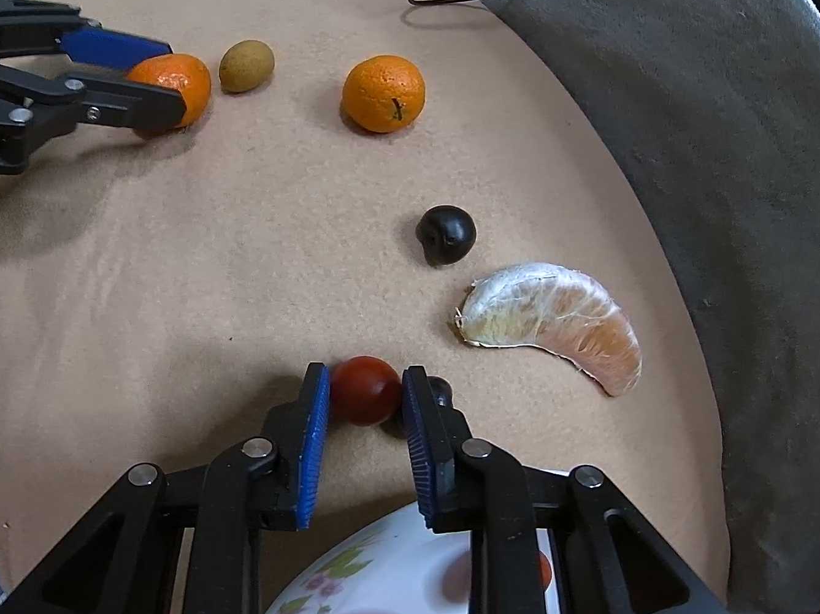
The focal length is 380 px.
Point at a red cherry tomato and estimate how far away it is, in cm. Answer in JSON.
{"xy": [366, 387], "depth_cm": 11.9}
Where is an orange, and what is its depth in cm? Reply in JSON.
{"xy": [383, 97], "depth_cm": 14.1}
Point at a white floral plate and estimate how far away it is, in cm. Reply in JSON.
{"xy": [394, 570], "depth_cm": 11.1}
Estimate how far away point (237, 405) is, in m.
0.126
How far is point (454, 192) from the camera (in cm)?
16.5
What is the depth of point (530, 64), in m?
0.202
